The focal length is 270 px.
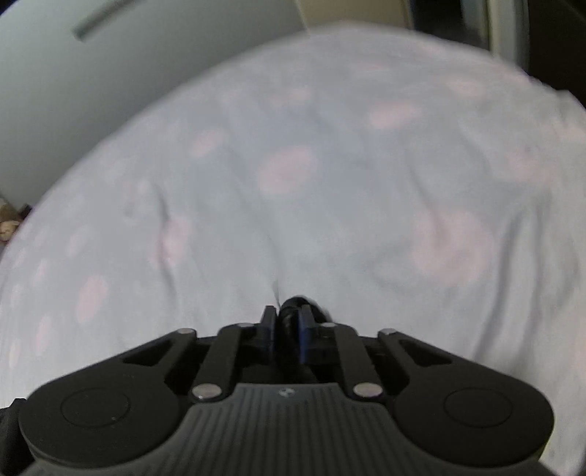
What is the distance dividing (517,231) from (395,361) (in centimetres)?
17.7

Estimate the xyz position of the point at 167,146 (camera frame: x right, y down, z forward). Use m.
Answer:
(-0.213, -0.171, 0.410)

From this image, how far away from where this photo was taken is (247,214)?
0.25 metres

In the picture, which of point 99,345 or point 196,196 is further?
point 196,196

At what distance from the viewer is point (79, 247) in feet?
1.08

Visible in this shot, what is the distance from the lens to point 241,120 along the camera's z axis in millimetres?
373

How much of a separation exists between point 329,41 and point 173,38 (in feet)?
3.37

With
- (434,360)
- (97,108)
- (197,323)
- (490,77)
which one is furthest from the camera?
(97,108)

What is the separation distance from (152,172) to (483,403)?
0.44 metres

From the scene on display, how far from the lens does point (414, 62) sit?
1.180 ft

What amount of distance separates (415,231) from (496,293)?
3.07 inches

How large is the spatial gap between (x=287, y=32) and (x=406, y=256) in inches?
61.96

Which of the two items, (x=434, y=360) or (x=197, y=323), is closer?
(x=434, y=360)

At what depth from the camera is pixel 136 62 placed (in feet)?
3.36

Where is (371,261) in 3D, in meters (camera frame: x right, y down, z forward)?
(0.057, 0.010, 0.190)

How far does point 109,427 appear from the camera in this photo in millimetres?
37

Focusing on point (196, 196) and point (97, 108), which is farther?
point (97, 108)

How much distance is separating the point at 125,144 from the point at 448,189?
2.130 ft

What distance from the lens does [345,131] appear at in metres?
0.28

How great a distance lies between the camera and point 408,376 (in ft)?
0.20

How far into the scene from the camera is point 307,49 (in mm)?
538

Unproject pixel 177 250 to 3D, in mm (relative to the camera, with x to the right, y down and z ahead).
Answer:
(-115, 3, 257)

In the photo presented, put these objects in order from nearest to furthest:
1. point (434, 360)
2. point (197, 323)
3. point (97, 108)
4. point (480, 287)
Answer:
1. point (434, 360)
2. point (480, 287)
3. point (197, 323)
4. point (97, 108)
